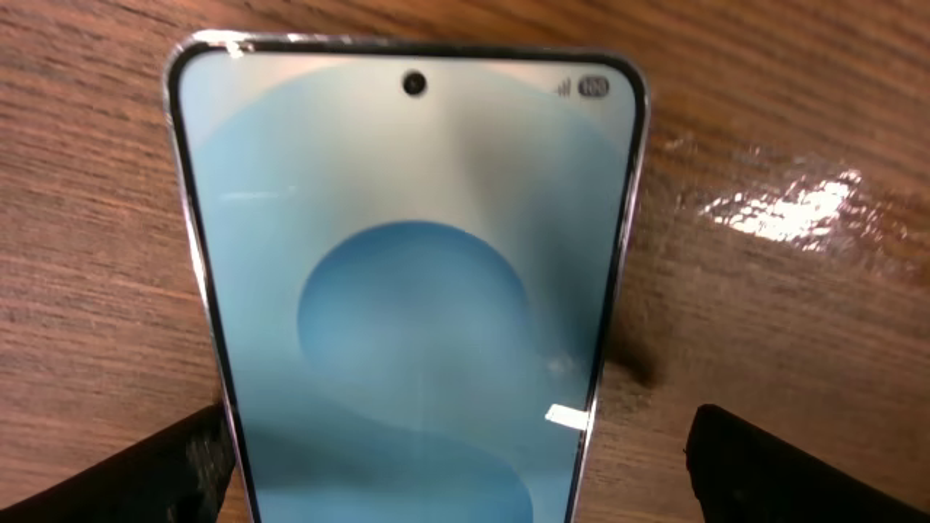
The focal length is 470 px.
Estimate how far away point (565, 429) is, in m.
0.100
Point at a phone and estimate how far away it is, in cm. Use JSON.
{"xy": [409, 172], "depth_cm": 7.6}
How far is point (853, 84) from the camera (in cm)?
8.1
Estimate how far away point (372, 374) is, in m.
0.090
